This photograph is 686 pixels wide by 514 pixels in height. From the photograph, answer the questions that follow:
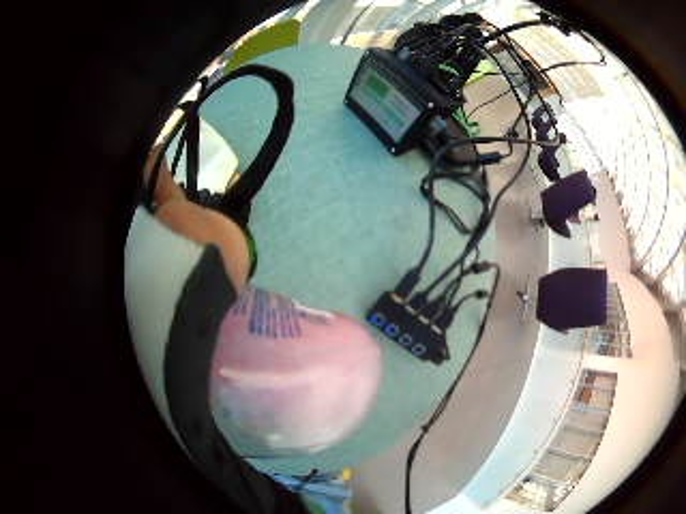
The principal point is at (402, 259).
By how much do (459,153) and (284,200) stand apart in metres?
0.244

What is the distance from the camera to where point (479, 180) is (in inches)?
10.73

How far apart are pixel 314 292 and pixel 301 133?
0.186m

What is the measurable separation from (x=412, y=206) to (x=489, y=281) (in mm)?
186

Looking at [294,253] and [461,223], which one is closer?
[294,253]

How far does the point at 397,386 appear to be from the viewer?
0.646 feet

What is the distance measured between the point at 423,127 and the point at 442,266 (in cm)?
17.7

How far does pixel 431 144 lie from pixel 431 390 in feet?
1.207

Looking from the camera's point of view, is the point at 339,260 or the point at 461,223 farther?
the point at 461,223

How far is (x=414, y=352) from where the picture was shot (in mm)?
175

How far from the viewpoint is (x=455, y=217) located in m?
0.235

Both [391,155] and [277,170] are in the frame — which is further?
[391,155]

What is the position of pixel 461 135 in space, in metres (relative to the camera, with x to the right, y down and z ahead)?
(0.097, -0.200, 0.228)

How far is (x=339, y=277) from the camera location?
16.8 centimetres

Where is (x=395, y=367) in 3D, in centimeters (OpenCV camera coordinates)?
(-0.8, 13.7, 19.6)

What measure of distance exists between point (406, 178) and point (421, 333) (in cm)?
18.3

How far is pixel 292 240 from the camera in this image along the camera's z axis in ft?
0.487

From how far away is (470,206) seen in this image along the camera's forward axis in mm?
255

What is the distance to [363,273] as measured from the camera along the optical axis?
0.180 m

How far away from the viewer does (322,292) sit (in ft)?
0.522

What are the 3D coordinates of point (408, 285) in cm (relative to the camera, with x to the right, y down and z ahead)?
(0.6, 2.6, 17.1)
